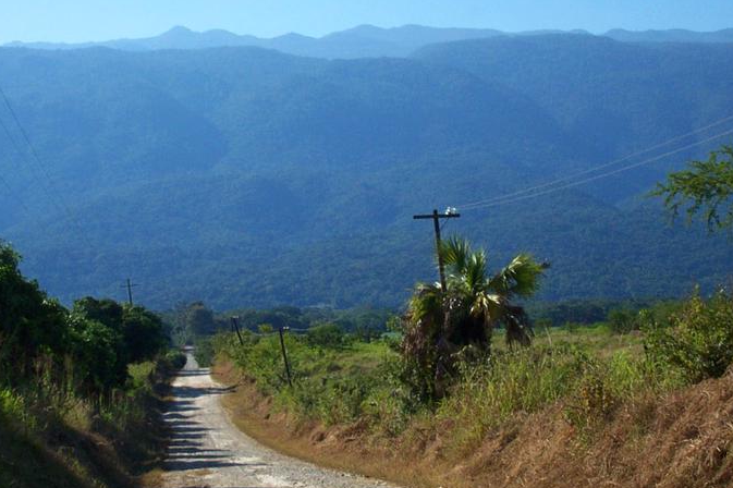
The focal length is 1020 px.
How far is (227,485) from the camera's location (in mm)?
19281

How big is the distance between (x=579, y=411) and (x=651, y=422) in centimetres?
174

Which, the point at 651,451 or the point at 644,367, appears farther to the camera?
the point at 644,367

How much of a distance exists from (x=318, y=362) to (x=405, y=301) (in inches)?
1378

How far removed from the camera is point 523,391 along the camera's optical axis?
58.1 ft

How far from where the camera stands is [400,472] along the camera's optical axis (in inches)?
771

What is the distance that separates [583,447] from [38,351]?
14.8 meters

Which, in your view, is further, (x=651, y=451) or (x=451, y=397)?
(x=451, y=397)

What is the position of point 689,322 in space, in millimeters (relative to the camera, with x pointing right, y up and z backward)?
(4562, -1114, -14305)

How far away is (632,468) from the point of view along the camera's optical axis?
1281 centimetres

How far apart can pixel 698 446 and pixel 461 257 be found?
11431 mm

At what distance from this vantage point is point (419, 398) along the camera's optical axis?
2295 cm

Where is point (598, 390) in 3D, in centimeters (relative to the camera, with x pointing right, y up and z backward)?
(336, -212, -1470)

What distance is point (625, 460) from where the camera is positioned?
1301 centimetres

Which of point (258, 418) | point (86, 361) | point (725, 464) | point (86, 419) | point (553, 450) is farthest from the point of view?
point (258, 418)

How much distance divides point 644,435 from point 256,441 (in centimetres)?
2352

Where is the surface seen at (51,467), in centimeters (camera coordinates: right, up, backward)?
(-394, -280, -1282)

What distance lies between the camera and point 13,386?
18.0m

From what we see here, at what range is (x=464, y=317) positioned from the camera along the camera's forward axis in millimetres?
22448

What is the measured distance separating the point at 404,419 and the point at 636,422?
32.3 ft

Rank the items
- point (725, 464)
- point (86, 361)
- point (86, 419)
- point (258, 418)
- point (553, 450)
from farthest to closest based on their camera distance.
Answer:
point (258, 418)
point (86, 361)
point (86, 419)
point (553, 450)
point (725, 464)

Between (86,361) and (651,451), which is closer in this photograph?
(651,451)

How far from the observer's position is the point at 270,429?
127ft
